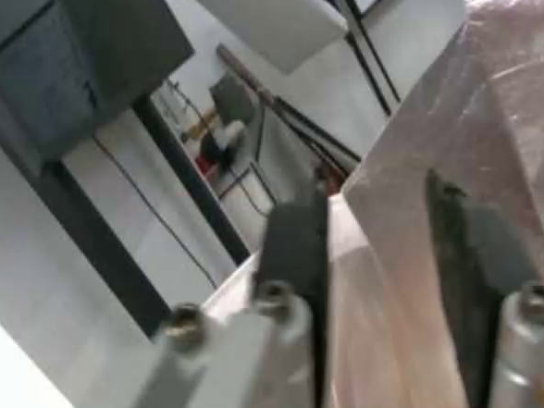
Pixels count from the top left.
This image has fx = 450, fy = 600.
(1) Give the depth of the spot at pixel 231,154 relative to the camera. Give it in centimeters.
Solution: 198.8cm.
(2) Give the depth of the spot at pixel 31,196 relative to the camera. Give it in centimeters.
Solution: 85.1cm.
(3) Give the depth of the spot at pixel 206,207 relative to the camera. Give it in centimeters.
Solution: 129.4cm.
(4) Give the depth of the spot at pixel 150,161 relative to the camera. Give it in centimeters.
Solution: 126.7cm.
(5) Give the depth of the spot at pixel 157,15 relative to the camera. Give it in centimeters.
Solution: 125.7cm.
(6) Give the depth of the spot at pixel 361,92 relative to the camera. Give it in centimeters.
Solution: 284.2cm.
